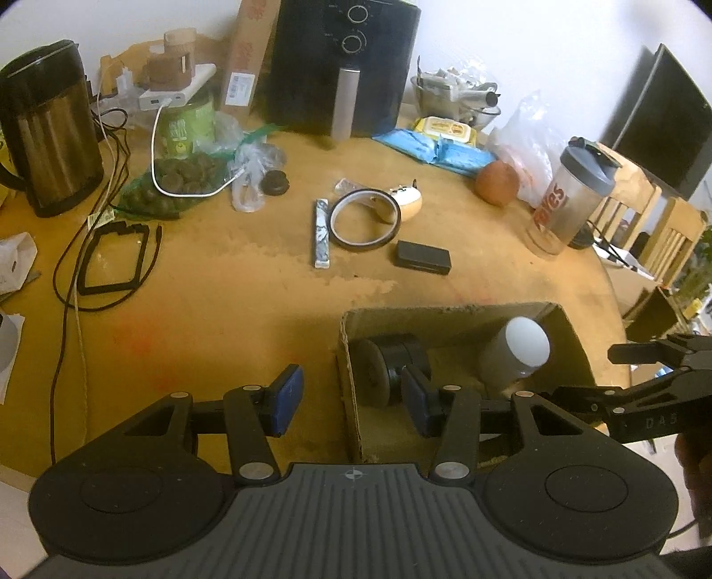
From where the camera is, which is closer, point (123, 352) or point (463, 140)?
point (123, 352)

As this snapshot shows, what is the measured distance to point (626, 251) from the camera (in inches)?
28.74

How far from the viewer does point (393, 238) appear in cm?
42.5

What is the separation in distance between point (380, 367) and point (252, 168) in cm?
34.7

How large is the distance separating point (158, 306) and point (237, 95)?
37.4cm

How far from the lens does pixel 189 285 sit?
328mm

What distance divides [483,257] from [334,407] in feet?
0.973

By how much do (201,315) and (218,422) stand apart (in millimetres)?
245

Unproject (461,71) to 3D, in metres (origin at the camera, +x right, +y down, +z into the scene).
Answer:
(0.281, -0.578, 0.675)

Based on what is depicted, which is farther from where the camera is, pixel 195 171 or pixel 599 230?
pixel 599 230

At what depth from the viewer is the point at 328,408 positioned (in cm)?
27.9

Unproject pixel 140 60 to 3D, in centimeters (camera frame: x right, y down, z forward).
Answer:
(-54.3, -60.6, 54.9)

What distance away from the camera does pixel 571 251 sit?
0.504 m

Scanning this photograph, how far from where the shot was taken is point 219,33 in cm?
60.5

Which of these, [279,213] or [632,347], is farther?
[279,213]

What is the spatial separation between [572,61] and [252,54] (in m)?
1.031

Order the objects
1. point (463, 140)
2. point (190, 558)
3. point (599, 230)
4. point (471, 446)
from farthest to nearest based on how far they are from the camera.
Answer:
point (599, 230) → point (463, 140) → point (471, 446) → point (190, 558)

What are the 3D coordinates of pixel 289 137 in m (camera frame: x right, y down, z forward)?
(-0.117, -0.291, 0.551)

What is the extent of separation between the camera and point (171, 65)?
0.993 feet

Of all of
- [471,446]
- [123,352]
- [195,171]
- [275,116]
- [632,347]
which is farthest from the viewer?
[275,116]

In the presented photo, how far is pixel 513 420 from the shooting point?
0.268 feet

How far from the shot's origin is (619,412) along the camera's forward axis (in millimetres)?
129

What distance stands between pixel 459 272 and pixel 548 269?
0.577 feet
